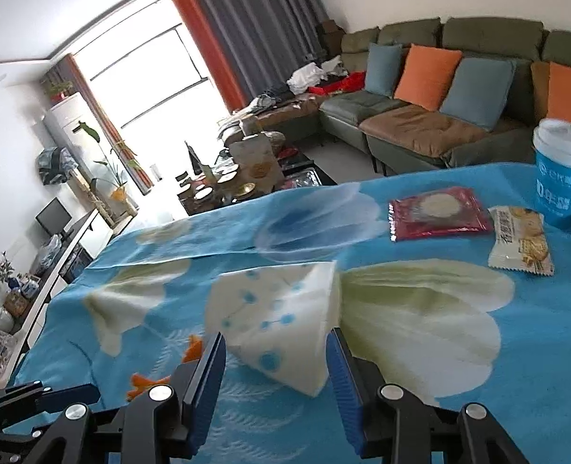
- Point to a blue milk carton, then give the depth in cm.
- Not visible.
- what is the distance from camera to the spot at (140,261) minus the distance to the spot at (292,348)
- ~20.7 cm.
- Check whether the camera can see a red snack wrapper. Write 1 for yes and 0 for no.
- 1
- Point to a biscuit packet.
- (519,243)
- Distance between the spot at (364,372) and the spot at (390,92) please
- ~196.4 cm.
